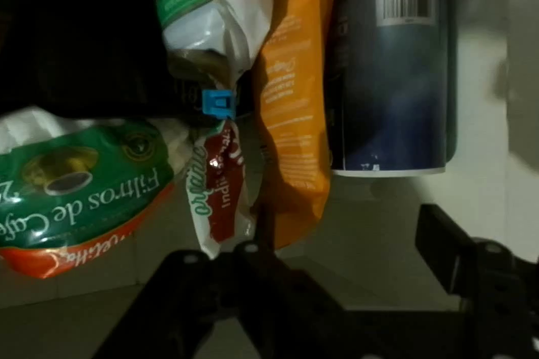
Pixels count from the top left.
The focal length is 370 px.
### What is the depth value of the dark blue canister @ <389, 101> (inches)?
Somewhere near 9.3 inches.

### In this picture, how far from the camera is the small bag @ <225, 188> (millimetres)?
Estimated at 238 millimetres.

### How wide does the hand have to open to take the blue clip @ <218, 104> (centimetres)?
1.7 centimetres

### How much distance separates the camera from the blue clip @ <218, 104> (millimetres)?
It's 197 millimetres away.

